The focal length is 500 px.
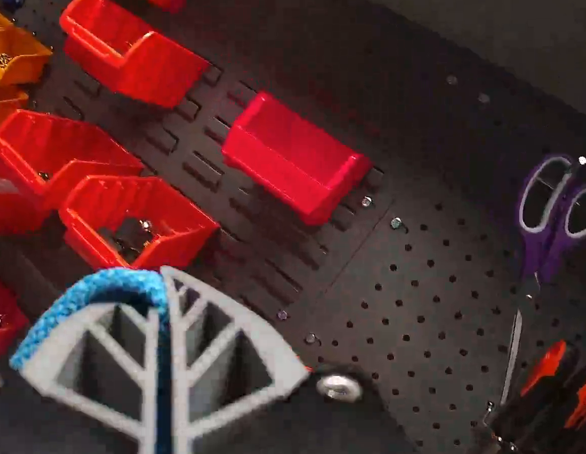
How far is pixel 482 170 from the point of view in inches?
20.34

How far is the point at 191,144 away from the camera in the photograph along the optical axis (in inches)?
23.05

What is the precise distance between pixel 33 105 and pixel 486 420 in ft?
2.228

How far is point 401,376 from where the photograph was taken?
53.8cm

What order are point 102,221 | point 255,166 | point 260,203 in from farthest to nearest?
1. point 260,203
2. point 102,221
3. point 255,166

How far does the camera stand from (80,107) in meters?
0.622

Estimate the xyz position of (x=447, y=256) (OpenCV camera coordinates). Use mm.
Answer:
(153, 30, 526)

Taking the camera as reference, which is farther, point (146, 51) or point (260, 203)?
point (260, 203)

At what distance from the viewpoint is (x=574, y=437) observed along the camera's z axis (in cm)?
47.6

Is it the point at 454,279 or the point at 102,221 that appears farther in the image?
the point at 454,279

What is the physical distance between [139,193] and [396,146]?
282mm

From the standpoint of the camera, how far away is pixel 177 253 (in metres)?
0.506

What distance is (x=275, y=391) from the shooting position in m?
0.083

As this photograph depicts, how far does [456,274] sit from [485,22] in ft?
1.042

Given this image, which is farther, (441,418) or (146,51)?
(441,418)

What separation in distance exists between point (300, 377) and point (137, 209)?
499 mm

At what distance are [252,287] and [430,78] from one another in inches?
11.57

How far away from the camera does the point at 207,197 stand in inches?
22.91

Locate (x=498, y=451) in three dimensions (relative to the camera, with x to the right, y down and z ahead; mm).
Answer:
(200, 216, 506)

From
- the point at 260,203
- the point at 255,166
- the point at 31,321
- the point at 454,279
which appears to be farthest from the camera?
the point at 31,321

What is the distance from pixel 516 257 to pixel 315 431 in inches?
19.12

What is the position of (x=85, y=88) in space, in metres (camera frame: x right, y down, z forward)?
(-0.276, -0.185, 0.618)

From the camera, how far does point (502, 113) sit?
0.510 meters
